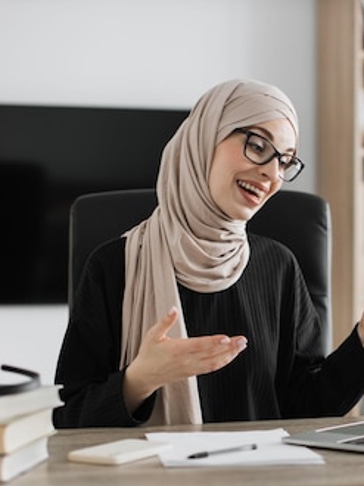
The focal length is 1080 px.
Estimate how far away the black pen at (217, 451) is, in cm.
150.1
